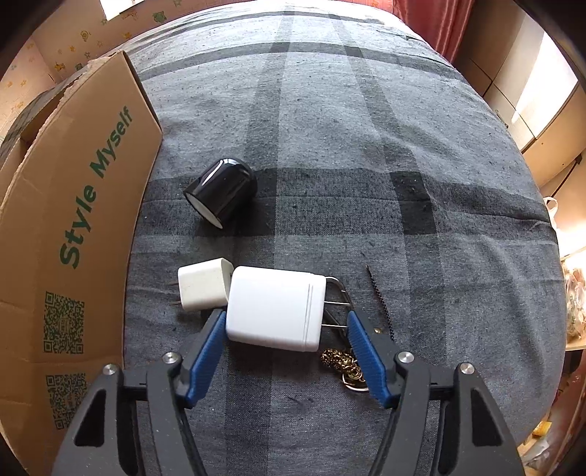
What is the distance between the camera and point x=251, y=133? Answer in cm. Roughly is fine.
Answer:
Maybe 17 cm.
the camera and point x=462, y=131 more than 40 cm apart?
Answer:
nope
Depth of point x=451, y=336 from the viewer? Answer in cm. Roughly is fine.
Answer:
It's about 12 cm away.
How far is point x=357, y=288 from where the picture was taken? Answer in cm. Roughly is fine.
Answer:
13 cm.
How far are point x=357, y=288 and point x=462, y=131 from each other? Answer in cm. Roughly is fine.
Answer:
roughly 23 cm
